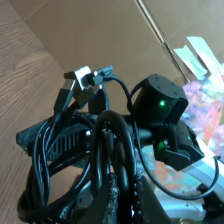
Operator: Checking: how far is the surface at (174, 179) from my camera right now? Use a full sentence.
Robot: The distance between the lens and the surface at (174, 179) is 1303 mm.
Operator: Find the depth of the cardboard wall at pixel (104, 31). Use a full sentence.
Robot: The camera's distance to the cardboard wall at pixel (104, 31) comes out to 823 mm.
Operator: Which lies at a shorter distance from the camera: the surface at (7, 37) or the surface at (64, 31)? Use a full sentence.
Robot: In the depth comparison of the surface at (7, 37) and the surface at (64, 31), the closer one is the surface at (7, 37).
Operator: Check whether the distance from the camera to the surface at (125, 110) is below 1600 mm. (yes/no)
Robot: yes
Operator: What is the depth value of the surface at (9, 206)? Use a full sentence.
Robot: The z-distance from the camera to the surface at (9, 206) is 444 mm.
Operator: How far from the camera would you say the surface at (112, 192) is? Use a full sentence.
Robot: Relative to the camera, the surface at (112, 192) sits at a depth of 75 mm.
Operator: What distance is the surface at (180, 213) from the camera at? Use a full sentence.
Robot: From the viewpoint of this photo, the surface at (180, 213) is 459 mm away.
Operator: distance between the cardboard wall at pixel (104, 31) and the surface at (9, 206)? Use a full sentence.
Robot: The cardboard wall at pixel (104, 31) and the surface at (9, 206) are 675 mm apart.
